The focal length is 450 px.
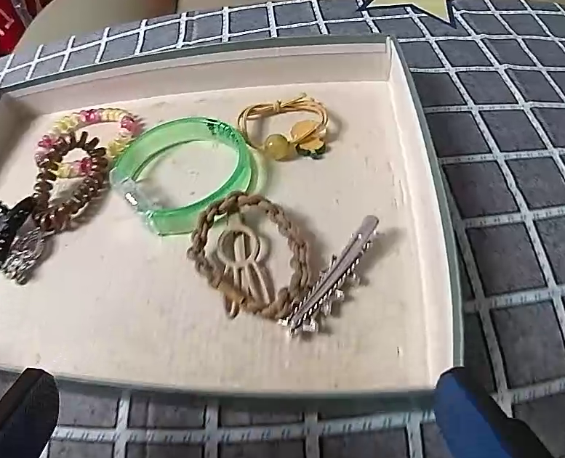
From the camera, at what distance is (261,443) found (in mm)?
157

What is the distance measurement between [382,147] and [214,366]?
5.70 inches

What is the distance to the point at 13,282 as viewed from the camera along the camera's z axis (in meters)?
0.211

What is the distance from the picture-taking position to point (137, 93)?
291 millimetres

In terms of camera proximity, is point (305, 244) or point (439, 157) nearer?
point (305, 244)

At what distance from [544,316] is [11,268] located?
26.7cm

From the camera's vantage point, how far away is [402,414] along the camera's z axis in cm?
15.7

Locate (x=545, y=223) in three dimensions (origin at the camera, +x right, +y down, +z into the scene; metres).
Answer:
(0.134, -0.004, 0.200)

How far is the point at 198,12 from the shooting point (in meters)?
0.370

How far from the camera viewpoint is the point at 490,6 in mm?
331

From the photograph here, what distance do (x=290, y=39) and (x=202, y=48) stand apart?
0.056 meters

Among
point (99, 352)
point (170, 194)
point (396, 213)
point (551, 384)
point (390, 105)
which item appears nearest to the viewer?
point (551, 384)

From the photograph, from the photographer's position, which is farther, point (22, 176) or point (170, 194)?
point (22, 176)

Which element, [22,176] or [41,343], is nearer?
[41,343]

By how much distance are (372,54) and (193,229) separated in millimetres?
155

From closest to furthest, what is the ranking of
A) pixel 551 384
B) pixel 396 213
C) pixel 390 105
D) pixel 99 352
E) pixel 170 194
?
pixel 551 384
pixel 99 352
pixel 396 213
pixel 170 194
pixel 390 105

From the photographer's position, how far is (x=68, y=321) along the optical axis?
193 millimetres

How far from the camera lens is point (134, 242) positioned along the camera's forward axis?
21.6 cm

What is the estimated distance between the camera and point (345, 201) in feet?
0.715

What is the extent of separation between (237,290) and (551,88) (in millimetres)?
255

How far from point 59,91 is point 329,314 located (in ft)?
0.823

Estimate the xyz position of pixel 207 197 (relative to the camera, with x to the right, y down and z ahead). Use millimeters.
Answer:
(-35, -15, 207)

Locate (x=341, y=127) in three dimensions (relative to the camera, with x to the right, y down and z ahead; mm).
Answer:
(34, -58, 250)
